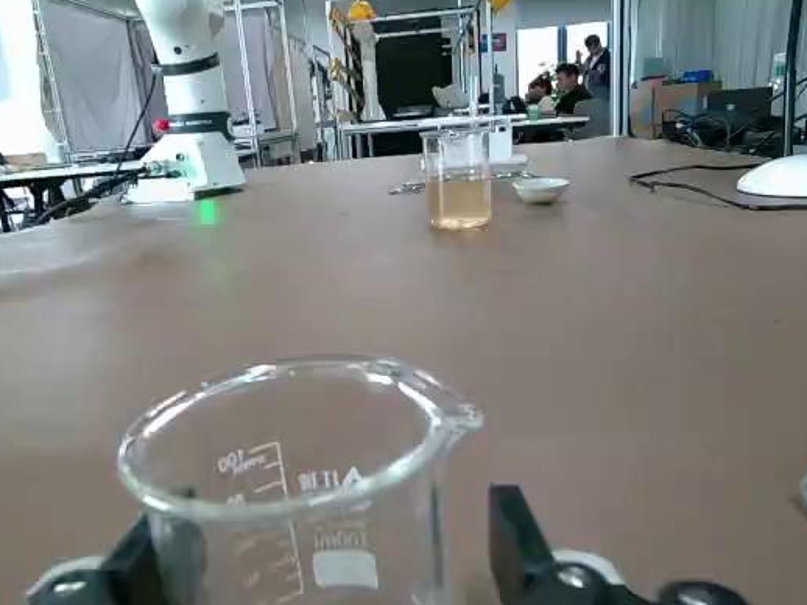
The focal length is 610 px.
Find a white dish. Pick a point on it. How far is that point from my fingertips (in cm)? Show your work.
Where the fingertips would meet: pixel (344, 496), depth ≈ 15.6 cm
White dish: pixel (533, 189), depth ≈ 73.2 cm
Forward = object depth − fingertip depth = 73.2 − 15.6 = 57.6 cm
Right of the fingertips ≈ 19.8 cm
Down from the fingertips ≈ -17.0 cm
Total distance = √(forward² + right² + down²) = √(57.6² + 19.8² + (-17.0)²) = 63.2 cm
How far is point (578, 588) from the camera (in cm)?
9.6
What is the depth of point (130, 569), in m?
0.11
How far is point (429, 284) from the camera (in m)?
0.45
